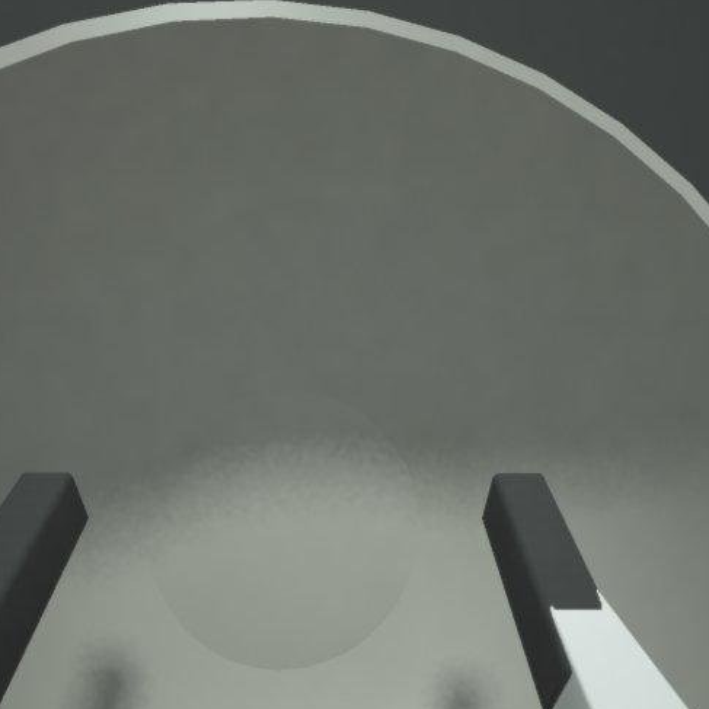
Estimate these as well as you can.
Work out how far left or right the spot at pixel (x=268, y=597) is from the claw. Report lengths in millimetres. Answer in a sentence.
Answer:
The left-right offset of the spot at pixel (x=268, y=597) with respect to the end effector is 8 millimetres left.
Work out how far left or right the bowl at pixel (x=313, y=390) is from the claw. Report lengths in millimetres. Answer in a sentence.
Answer:
The left-right offset of the bowl with respect to the end effector is 4 millimetres right.
Work out how far left or right the spot at pixel (x=329, y=610) is from the claw. Report lengths in millimetres. Answer in a sentence.
Answer:
The left-right offset of the spot at pixel (x=329, y=610) with respect to the end effector is 8 millimetres right.
Work out how far left or right the spot at pixel (x=179, y=539) is from the claw. Report lengths in millimetres. Answer in a sentence.
Answer:
The left-right offset of the spot at pixel (x=179, y=539) with respect to the end effector is 31 millimetres left.
Checking: how far is the bowl from my camera right now? Report lengths in millimetres. Tell me briefly.
Answer:
The depth of the bowl is 143 millimetres.
How far in front of the end effector tip, along its axis, is the spot at pixel (x=268, y=597)? Report lengths in millimetres. Answer in a sentence.
Answer:
The gripper's remaining advance to be level with the spot at pixel (x=268, y=597) is 15 millimetres.
Determine the axial distance between the fingertips and the spot at pixel (x=329, y=610). Report lengths in millimetres. Answer in a sentence.
Answer:
To be level with the spot at pixel (x=329, y=610), the gripper must still advance 14 millimetres.
